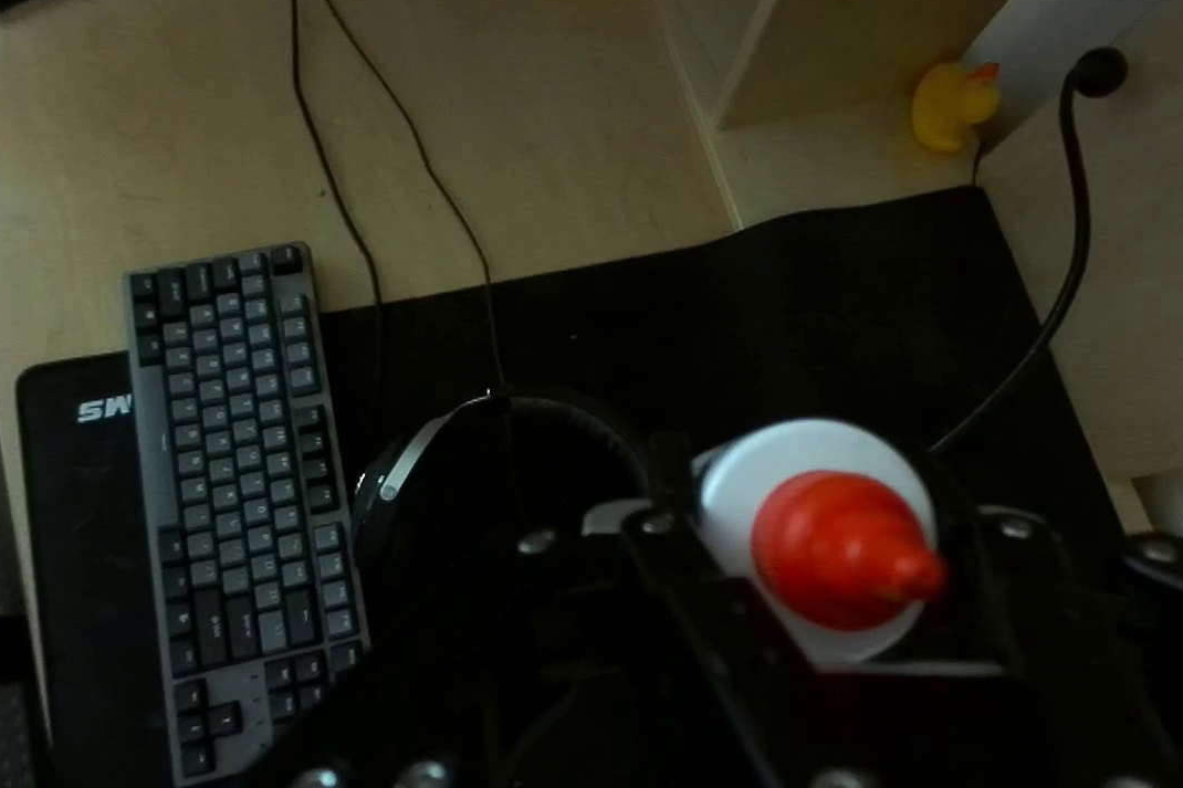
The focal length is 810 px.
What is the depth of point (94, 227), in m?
0.604
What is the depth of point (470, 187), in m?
0.660
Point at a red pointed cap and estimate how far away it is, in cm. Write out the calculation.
Pixel: (847, 563)
Endpoints: (796, 476), (884, 623)
Size in the image = √((884 - 796)² + (623 - 476)²) = 171 px
Actual size ≈ 2.7 cm
Depth = focal length · actual size / size in the image = 810 · 2.7 / 171 = 12.8 cm
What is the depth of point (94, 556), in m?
0.550
